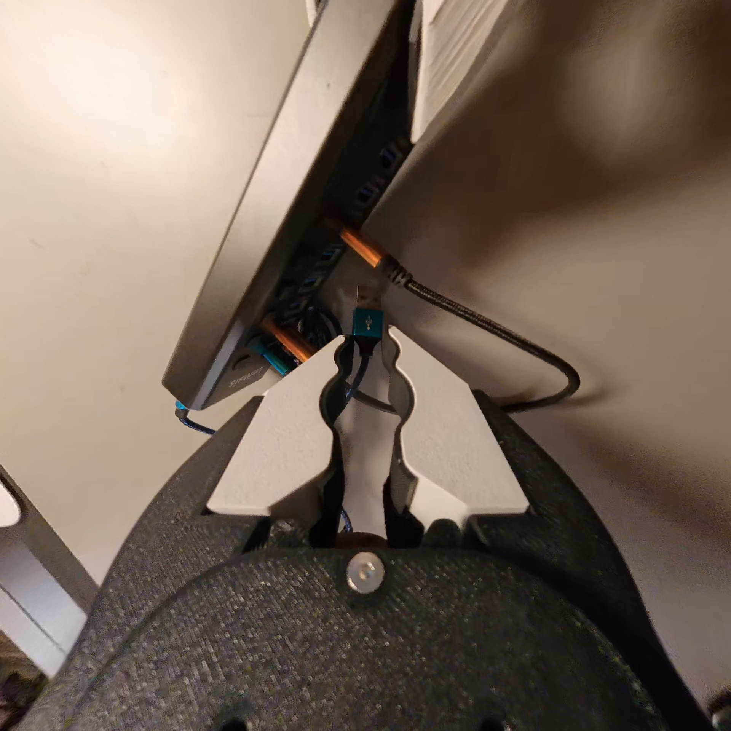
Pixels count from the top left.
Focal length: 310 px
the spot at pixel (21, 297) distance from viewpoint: 19 cm
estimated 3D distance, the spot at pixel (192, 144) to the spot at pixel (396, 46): 12 cm
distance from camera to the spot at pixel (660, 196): 13 cm
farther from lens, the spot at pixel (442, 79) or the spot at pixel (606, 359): The spot at pixel (606, 359)
